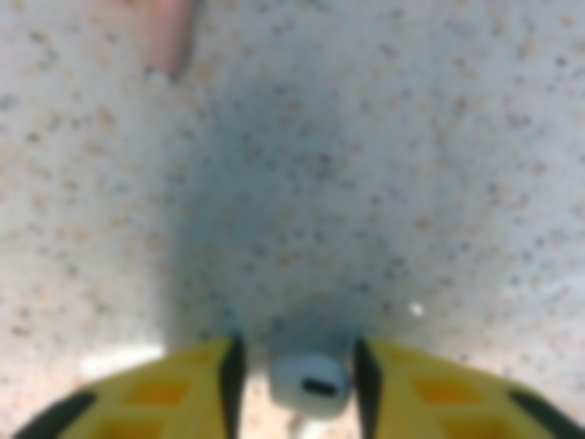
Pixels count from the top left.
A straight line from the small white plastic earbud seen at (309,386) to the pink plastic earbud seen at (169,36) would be 3.2 in long.
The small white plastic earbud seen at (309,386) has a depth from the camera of 3.3 in.
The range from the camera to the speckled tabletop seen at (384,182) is 3.3 in.
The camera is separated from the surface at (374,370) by 2.9 in.
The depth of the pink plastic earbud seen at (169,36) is 2.7 in.
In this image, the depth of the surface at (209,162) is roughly 3.2 in.
